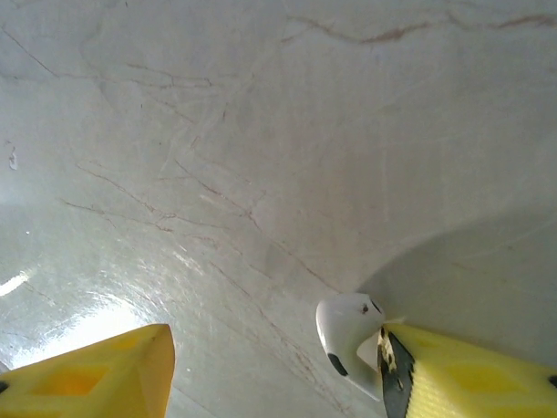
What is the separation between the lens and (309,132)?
0.281 feet

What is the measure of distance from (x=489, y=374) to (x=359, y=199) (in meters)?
0.043

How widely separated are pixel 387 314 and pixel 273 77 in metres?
0.065

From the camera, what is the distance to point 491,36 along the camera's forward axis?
6.4cm

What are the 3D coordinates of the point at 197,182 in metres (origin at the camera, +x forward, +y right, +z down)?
(0.107, -0.024, -0.008)

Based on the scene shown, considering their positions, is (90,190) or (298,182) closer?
(298,182)

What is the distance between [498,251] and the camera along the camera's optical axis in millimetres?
75

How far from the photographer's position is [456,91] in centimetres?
6.9

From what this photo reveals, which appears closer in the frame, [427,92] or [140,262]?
[427,92]

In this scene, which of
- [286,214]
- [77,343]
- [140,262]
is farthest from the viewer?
[77,343]

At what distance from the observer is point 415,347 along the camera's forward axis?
76mm

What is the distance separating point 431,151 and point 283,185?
36 millimetres

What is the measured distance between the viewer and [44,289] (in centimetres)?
17.5

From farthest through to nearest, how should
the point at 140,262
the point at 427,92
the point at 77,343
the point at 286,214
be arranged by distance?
1. the point at 77,343
2. the point at 140,262
3. the point at 286,214
4. the point at 427,92

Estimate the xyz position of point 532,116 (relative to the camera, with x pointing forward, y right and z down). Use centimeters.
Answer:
(6.5, 4.6, -1.7)

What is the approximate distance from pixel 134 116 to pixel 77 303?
10.3 cm

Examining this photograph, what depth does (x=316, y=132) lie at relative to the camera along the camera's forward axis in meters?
0.085

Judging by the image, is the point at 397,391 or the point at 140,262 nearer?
the point at 397,391

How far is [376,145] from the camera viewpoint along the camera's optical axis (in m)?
0.079

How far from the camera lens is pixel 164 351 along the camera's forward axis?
85mm

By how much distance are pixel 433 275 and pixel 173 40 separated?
8.8 cm

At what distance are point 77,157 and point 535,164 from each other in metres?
0.137

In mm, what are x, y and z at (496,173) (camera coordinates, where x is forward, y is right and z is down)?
(71, 43, -7)
